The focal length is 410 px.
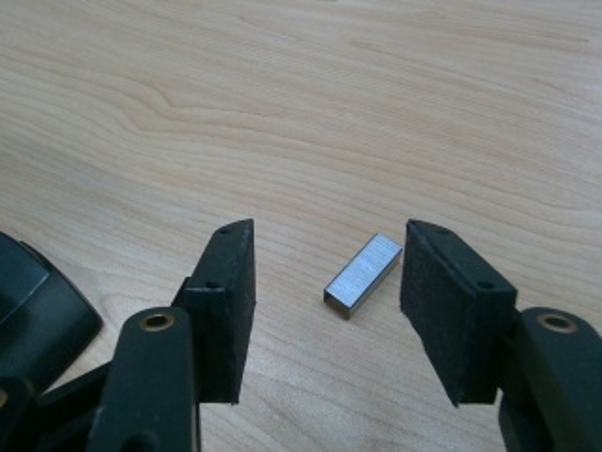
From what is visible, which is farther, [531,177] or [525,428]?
[531,177]

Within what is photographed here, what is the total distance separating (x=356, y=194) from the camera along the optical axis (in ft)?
0.638

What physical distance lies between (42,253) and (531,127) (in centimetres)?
25.1

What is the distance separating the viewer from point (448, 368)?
0.262 ft

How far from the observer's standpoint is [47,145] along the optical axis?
0.227 meters

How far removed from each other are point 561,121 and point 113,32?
0.305 m

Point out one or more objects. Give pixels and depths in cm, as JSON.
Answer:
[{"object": "staple strip", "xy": [362, 274], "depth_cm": 15.8}]

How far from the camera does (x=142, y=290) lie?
0.168 meters

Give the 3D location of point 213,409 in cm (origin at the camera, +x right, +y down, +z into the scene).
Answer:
(-3.0, 6.2, 13.8)

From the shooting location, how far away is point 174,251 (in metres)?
0.179

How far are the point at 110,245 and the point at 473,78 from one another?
223mm

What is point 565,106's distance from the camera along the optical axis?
227 mm

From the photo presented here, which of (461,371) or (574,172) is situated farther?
(574,172)

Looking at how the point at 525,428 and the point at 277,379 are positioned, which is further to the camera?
the point at 277,379

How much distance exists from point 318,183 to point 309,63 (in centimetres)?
10.7

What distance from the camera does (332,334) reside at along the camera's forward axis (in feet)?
0.502

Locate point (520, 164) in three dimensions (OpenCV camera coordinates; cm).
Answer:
(10.8, -3.0, 20.2)

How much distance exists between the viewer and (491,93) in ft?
0.777
